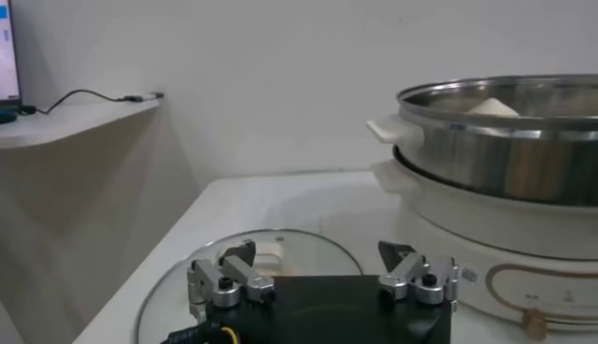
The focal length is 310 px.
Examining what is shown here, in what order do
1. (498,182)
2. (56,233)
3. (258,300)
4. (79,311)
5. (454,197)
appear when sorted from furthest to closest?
(79,311), (56,233), (454,197), (498,182), (258,300)

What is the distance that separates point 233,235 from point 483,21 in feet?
2.105

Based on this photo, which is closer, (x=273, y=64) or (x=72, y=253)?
(x=273, y=64)

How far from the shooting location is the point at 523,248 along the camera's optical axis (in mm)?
277

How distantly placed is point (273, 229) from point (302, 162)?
265 millimetres

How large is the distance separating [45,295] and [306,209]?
3.093 feet

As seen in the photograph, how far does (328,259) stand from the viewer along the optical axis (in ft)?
1.440

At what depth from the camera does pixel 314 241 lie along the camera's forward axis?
47.9cm

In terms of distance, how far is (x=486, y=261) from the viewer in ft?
0.984

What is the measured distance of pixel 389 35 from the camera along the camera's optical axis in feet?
2.087

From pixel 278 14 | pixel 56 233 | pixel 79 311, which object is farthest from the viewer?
pixel 79 311

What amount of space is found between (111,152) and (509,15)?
94.6 centimetres

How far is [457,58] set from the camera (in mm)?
643

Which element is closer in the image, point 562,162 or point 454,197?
point 562,162

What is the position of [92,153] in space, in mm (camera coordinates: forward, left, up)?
(772, 533, 54)

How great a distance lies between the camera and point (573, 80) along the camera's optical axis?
0.413 meters

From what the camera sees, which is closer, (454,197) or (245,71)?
(454,197)

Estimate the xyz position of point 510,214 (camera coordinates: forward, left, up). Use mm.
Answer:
(271, -186, -35)

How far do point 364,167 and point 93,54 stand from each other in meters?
0.681

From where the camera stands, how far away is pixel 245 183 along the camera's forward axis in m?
0.725

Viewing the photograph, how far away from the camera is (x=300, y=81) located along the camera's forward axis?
684 mm

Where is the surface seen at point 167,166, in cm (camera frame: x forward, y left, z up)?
(77.5, 34.0, 2.0)

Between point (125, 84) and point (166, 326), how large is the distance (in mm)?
583
